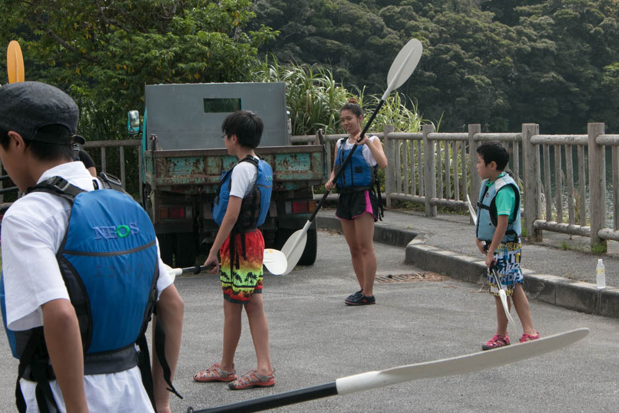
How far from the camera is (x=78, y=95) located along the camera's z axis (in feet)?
99.2

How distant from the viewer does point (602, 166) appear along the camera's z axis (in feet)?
50.7

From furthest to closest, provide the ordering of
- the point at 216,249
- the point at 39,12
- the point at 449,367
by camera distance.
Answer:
the point at 39,12, the point at 216,249, the point at 449,367

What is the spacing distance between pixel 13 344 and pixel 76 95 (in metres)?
27.6

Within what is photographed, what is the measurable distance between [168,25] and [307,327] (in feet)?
55.4

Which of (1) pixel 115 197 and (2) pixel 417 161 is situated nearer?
(1) pixel 115 197

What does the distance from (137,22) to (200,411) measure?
2502cm

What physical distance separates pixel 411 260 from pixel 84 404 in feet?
45.0

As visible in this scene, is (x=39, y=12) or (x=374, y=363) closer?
(x=374, y=363)

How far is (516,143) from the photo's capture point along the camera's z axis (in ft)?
59.5

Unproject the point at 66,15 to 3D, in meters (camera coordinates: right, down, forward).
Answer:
(-5.00, -3.93, 29.41)

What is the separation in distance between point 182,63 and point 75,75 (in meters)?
6.45

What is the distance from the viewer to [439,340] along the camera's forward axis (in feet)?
33.1

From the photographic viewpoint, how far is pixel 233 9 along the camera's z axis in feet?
91.5

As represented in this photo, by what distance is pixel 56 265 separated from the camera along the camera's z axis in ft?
10.3

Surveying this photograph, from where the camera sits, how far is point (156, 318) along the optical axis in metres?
3.84

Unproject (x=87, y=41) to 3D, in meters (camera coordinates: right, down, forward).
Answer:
(-4.65, -3.46, 29.86)

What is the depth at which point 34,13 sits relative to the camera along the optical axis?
30.6 meters

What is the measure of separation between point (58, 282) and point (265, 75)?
2731 cm

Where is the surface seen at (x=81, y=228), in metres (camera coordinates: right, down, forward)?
(-0.51, 0.05, 3.22)

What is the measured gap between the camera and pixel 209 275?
15.9 meters

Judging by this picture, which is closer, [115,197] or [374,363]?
[115,197]

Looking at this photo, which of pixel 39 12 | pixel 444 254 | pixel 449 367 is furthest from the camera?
pixel 39 12
